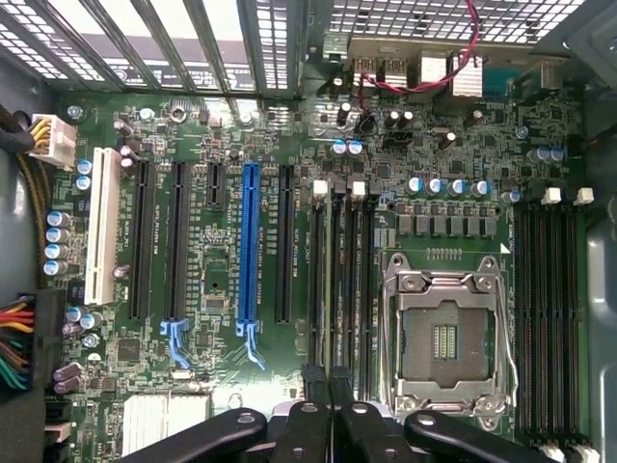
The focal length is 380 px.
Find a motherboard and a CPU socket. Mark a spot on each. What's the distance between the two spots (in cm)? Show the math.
Motherboard: pixel (232, 251), depth ≈ 22.5 cm
CPU socket: pixel (444, 335), depth ≈ 22.5 cm
Difference in the image plane ≈ 13.5 cm
Depth difference = 22.5 - 22.5 = 0.0 cm
Distance = sqrt(difference in the image plane^2 + depth difference^2) = sqrt(13.5^2 + 0.0^2) = 13.5 cm
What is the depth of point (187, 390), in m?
0.22
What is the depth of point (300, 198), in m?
0.23
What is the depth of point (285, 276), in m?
0.22
